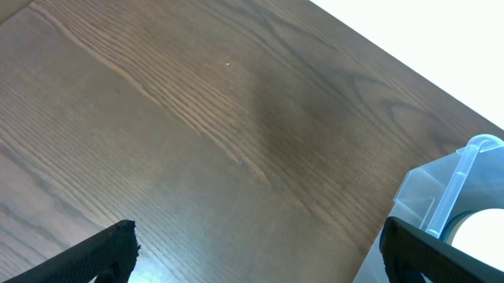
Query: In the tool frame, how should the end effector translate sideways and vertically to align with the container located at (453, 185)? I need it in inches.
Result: 9.0 inches right, 3.9 inches down
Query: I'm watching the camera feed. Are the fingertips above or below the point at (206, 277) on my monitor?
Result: above
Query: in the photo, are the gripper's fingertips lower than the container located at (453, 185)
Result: yes
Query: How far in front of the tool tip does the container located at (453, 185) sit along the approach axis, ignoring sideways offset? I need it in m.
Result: approx. 0.167 meters
